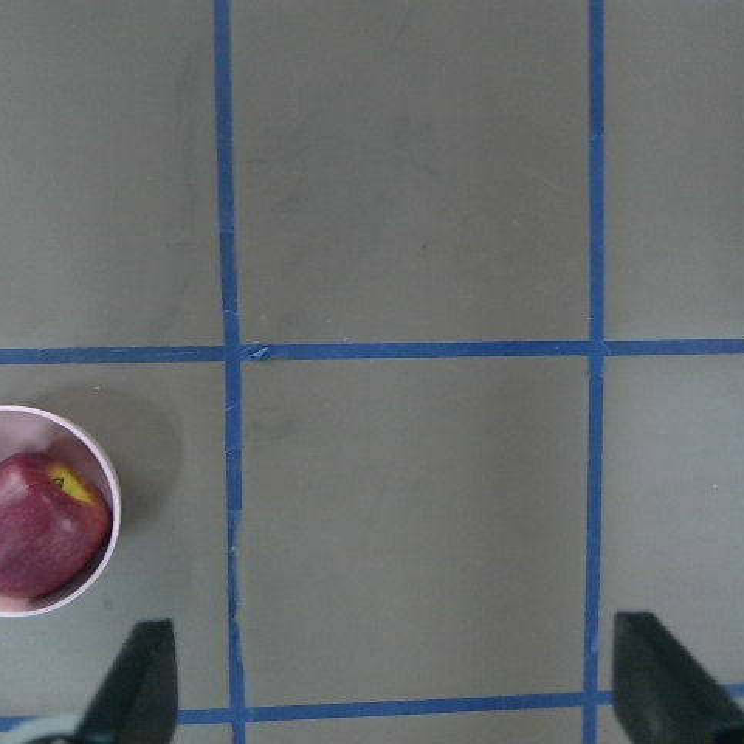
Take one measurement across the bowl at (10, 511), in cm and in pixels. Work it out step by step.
Physical size ≈ 12.5 cm
Edges: (10, 405), (10, 616)
Size in the image = 616 - 405 = 211 px
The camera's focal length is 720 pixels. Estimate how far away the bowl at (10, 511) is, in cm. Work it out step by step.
Depth = focal length · physical size / size in the image = 720 · 12.5 / 211 = 42.7 cm
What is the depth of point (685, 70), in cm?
45.4
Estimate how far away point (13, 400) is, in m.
0.44
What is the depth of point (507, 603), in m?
0.47
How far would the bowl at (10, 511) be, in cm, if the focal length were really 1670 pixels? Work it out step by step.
Depth = focal length · physical size / size in the image = 1670 · 12.5 / 211 = 98.9 cm
